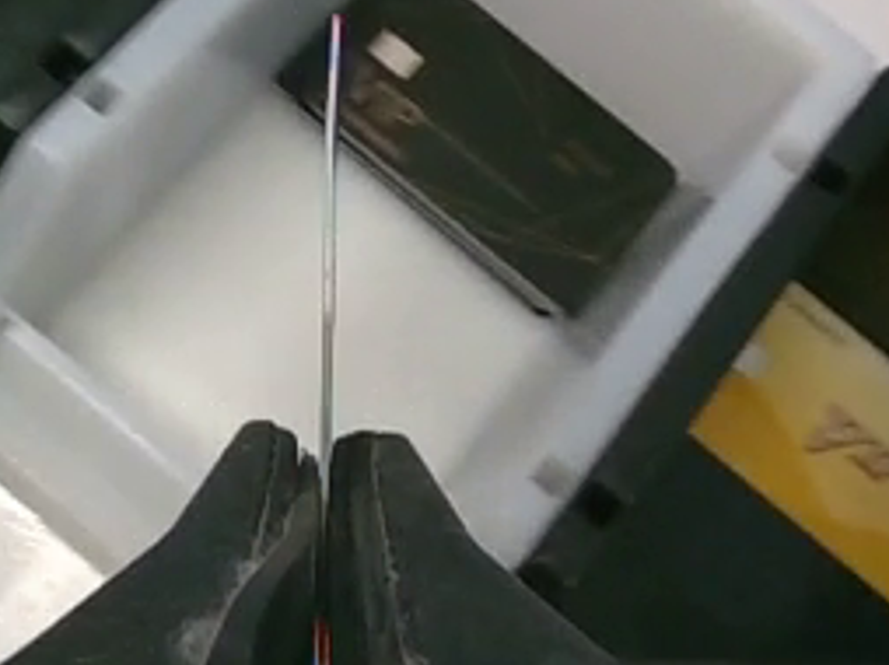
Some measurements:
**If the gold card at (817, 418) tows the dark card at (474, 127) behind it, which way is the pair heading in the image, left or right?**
right

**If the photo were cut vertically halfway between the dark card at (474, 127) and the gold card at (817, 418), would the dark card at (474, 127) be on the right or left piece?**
left

